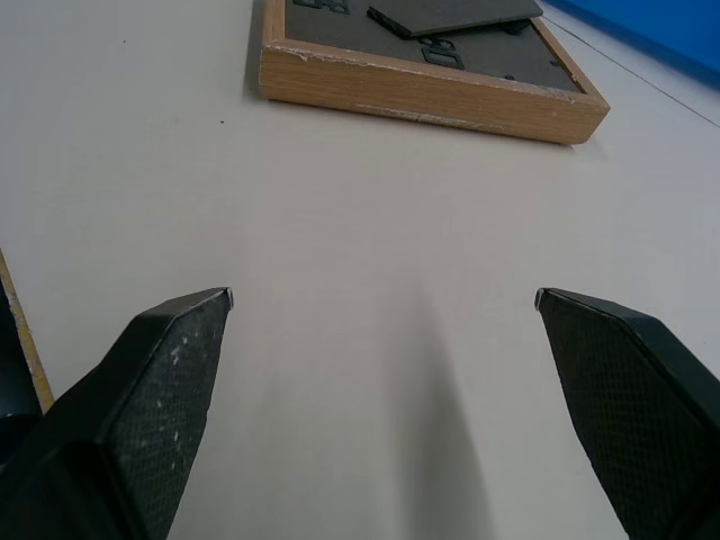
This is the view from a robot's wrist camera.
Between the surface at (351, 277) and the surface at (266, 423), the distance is 5.4 cm.
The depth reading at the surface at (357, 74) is 18.3 cm.
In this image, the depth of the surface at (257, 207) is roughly 15.4 cm.
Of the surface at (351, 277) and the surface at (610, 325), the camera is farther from the surface at (351, 277).
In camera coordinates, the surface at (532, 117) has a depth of 21.2 cm.
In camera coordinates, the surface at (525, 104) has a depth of 20.5 cm.
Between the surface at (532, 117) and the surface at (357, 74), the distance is 8.9 cm.
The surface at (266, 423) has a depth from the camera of 10.9 cm.
